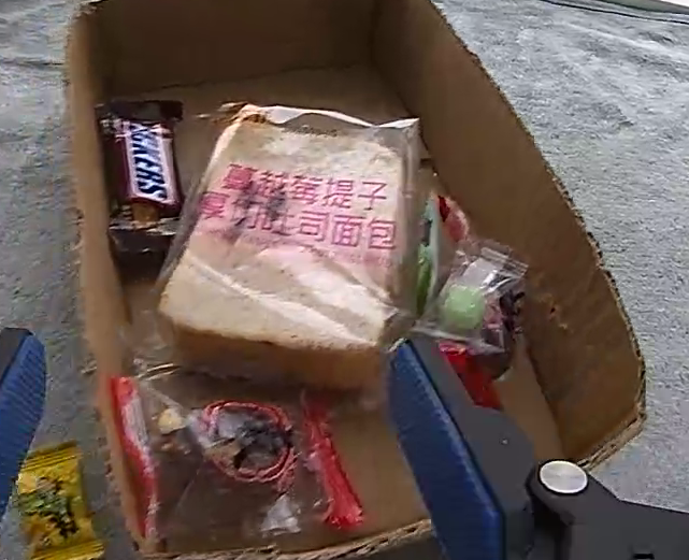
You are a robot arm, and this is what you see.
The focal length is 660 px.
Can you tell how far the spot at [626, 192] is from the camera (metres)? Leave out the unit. 0.334
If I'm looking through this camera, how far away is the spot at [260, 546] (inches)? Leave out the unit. 8.4
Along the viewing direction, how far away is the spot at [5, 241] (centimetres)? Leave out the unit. 27.1
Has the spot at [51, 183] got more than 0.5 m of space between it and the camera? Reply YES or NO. NO
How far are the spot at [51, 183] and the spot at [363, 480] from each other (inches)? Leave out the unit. 7.8
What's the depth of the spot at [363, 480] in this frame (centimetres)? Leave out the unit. 23.5
